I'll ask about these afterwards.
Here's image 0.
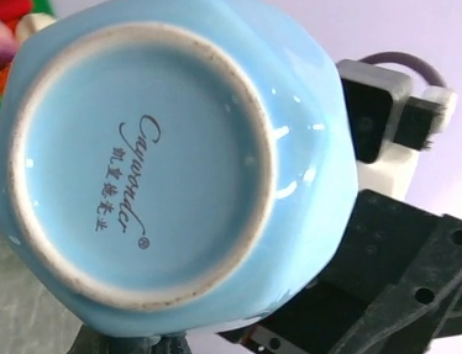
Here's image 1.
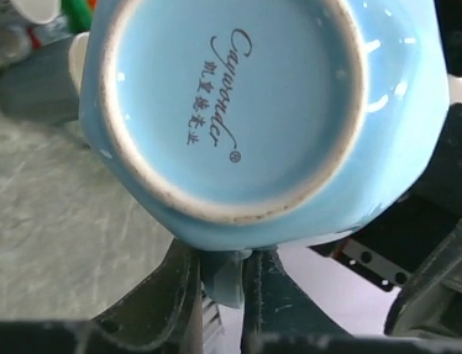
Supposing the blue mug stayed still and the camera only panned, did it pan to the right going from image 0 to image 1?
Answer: No.
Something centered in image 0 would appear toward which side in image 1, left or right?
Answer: Right.
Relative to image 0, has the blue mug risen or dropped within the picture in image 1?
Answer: Risen.
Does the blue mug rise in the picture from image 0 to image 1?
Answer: Yes.
